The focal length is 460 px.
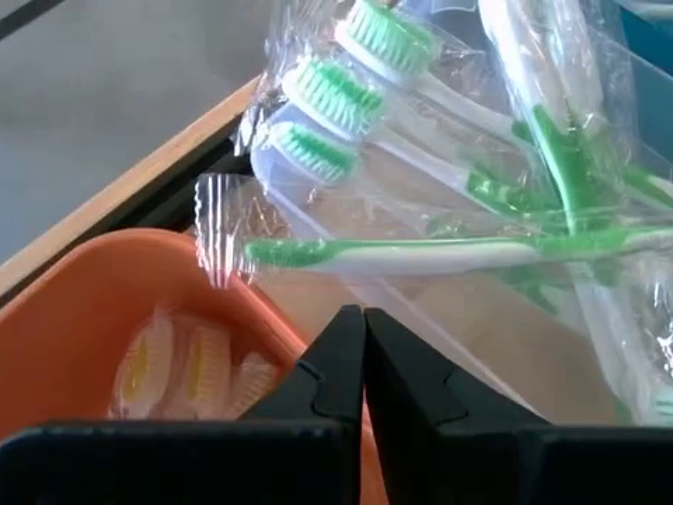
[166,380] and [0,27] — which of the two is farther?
[0,27]

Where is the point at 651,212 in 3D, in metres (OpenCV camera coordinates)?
(0.098, -0.012, 0.144)

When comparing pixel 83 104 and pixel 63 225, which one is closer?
pixel 63 225

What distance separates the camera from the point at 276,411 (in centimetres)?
6.0

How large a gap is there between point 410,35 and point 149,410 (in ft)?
0.475

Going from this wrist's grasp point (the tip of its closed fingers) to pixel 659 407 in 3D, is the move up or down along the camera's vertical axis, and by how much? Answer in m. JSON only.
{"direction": "down", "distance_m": 0.025}

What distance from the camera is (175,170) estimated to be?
0.673ft

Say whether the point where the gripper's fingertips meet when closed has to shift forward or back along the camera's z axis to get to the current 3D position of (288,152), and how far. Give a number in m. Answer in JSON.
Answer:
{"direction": "forward", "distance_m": 0.029}

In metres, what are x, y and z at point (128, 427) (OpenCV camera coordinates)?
(-0.016, 0.014, 0.035)

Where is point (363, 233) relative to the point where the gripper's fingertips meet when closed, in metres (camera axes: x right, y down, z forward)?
(0.002, -0.026, 0.032)

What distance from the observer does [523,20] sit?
14.5cm

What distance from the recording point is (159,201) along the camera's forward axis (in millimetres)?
205

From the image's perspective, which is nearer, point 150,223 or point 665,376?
point 665,376

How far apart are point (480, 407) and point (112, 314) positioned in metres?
0.117

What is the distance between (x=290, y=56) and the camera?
0.135 meters

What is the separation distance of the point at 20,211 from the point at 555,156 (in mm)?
1297

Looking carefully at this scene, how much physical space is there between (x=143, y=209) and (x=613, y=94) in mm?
188

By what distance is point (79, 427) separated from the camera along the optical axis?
0.034 metres

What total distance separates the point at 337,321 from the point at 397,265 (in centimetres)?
4.1

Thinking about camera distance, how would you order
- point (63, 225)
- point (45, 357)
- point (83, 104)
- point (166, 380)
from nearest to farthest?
point (45, 357) → point (166, 380) → point (63, 225) → point (83, 104)

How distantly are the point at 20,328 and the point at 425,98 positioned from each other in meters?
0.134

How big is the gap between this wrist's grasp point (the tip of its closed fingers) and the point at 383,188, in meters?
0.053

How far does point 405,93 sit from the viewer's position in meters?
0.138

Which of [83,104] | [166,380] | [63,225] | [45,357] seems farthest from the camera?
[83,104]

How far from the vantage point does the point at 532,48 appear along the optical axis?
0.144 m

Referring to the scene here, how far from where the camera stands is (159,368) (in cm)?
15.0

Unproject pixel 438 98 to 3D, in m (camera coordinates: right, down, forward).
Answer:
(0.031, -0.047, 0.140)
